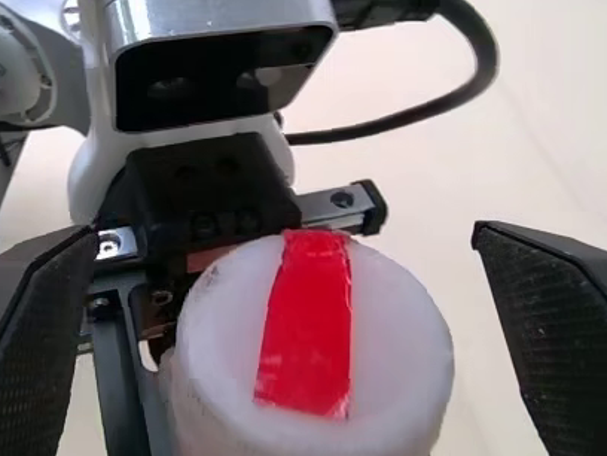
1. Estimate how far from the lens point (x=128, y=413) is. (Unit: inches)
~4.6 inches.
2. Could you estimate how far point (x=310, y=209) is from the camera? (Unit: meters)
~0.157 meters.
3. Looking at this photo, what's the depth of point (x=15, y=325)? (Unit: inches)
~2.6 inches.
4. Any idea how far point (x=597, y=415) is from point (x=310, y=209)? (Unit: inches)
~3.6 inches.
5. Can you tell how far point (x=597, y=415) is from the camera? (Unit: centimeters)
~7.7 centimeters.
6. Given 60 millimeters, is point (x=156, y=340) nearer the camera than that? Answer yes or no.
No.
